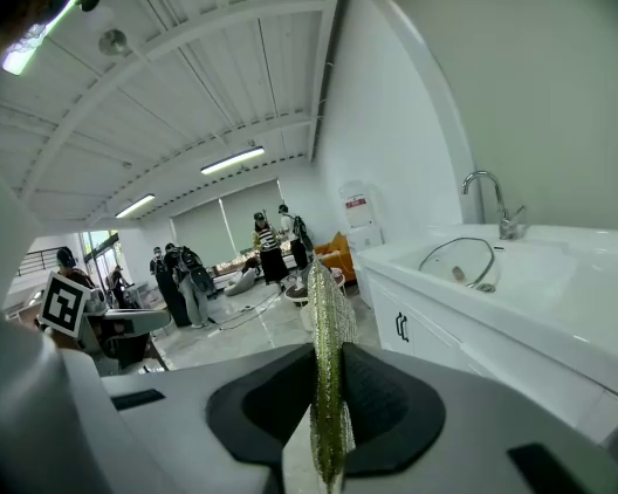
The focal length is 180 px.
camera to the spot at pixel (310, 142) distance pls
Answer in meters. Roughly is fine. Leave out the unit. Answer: 3.5
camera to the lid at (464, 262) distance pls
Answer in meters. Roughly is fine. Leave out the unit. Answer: 0.6
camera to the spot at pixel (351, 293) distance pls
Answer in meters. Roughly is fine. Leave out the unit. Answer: 2.3
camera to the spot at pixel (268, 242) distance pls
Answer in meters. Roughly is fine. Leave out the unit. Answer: 2.9
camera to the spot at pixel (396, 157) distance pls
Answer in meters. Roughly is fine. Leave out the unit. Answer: 1.1
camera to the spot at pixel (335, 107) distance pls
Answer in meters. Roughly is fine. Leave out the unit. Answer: 1.9
